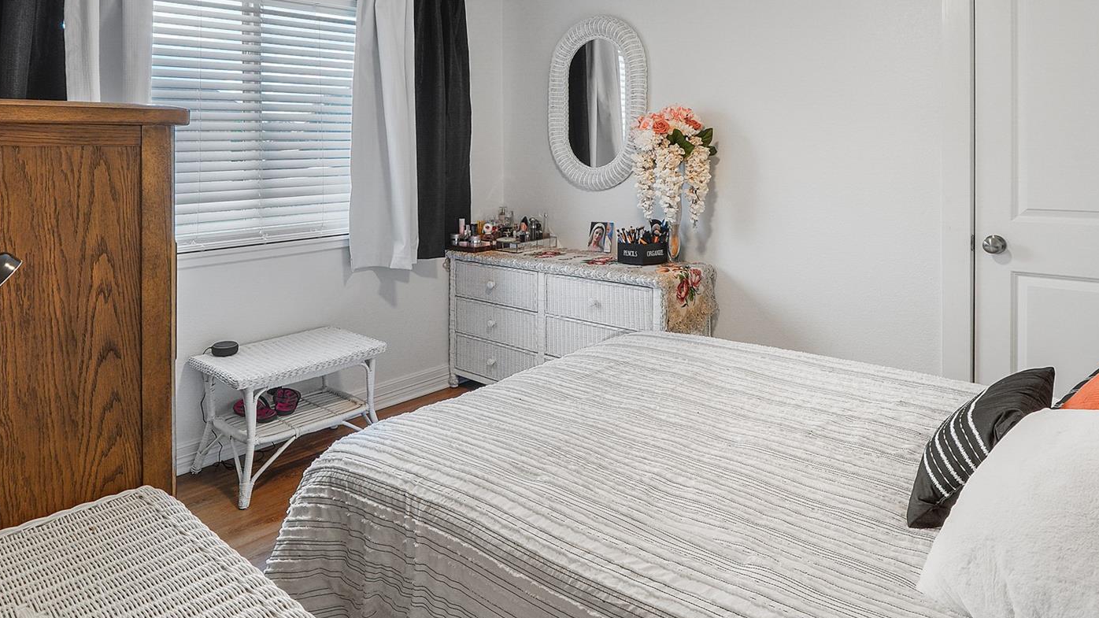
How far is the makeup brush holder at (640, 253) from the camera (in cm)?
321.0
